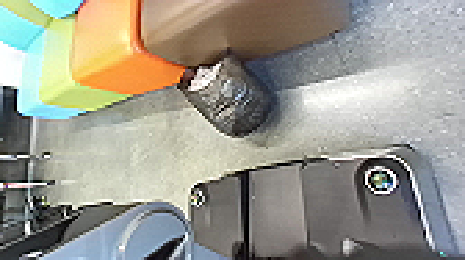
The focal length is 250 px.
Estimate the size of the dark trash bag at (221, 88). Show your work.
True size ≈ 32.2 cm
Edge pixels: (200, 67), (259, 126)
Size in pixels = √((259 − 200)² + (126 − 67)²) = 83 px
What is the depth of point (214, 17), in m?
0.692
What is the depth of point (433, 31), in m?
0.703
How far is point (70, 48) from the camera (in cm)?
128.6
